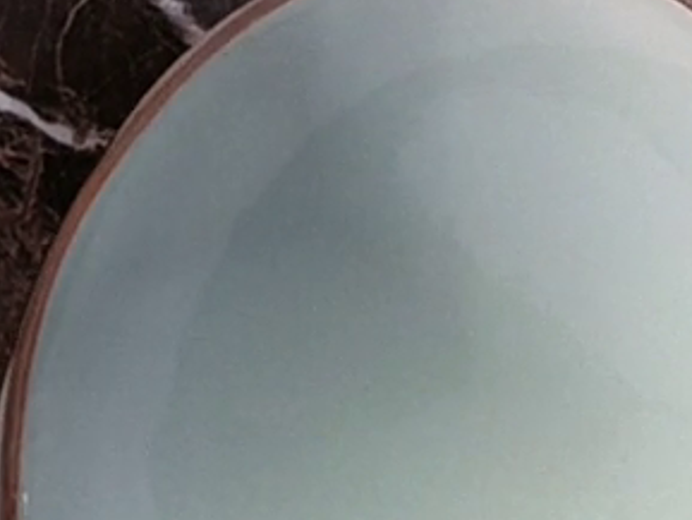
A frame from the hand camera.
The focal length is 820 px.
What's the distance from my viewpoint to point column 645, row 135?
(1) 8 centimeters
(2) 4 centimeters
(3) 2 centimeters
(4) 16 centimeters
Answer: (4)
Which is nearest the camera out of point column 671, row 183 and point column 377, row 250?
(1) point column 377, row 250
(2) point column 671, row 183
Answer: (1)
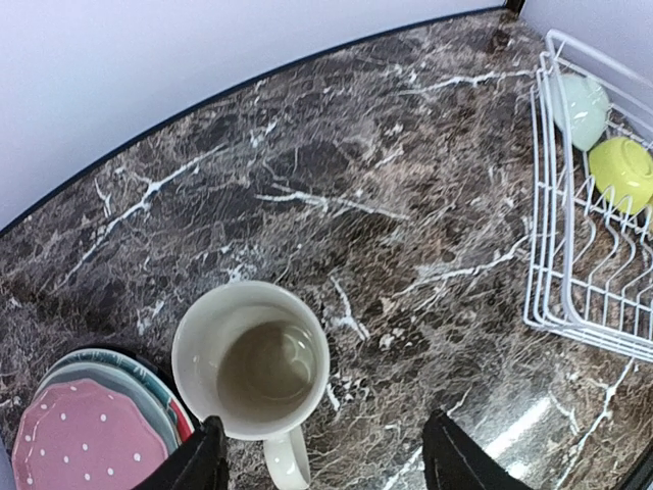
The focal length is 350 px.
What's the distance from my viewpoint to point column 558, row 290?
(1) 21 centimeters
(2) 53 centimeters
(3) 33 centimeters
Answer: (3)
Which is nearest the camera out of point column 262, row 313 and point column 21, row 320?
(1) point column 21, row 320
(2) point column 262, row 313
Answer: (2)
